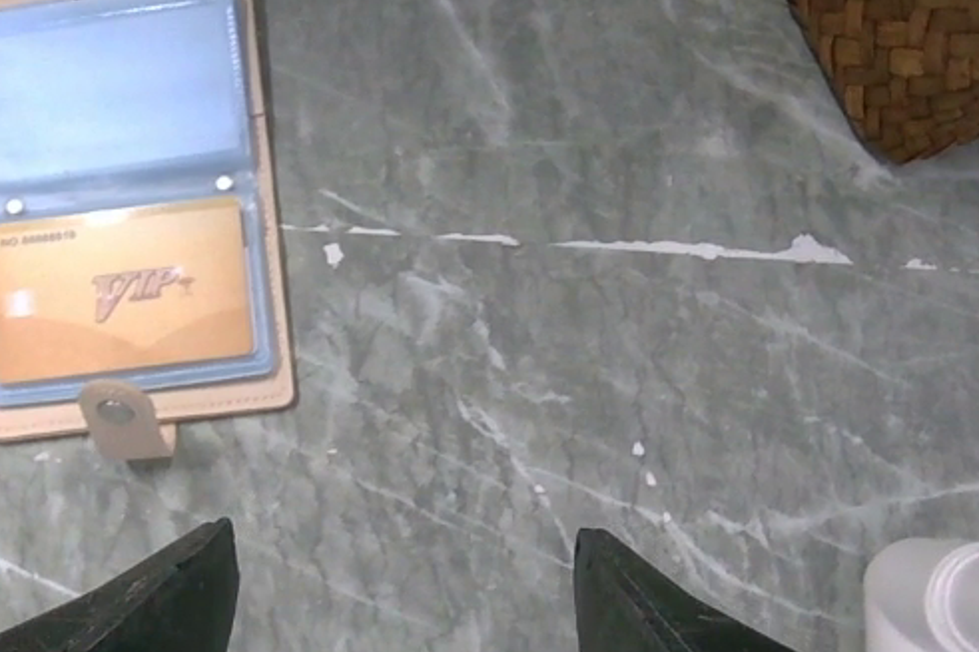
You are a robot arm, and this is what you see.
Query: Were the photo reflected across its horizontal midline, where would the gold VIP card at (x=114, y=286) end up, left or right?
Result: left
Query: If you read the photo like a line of Hebrew text, does the gold VIP card at (x=114, y=286) come before or after the middle?
Result: after
Query: One statement says the basket at (x=948, y=52) is right of the image centre; another says it is left. Which should be rejected, the second or the first?
Result: the second
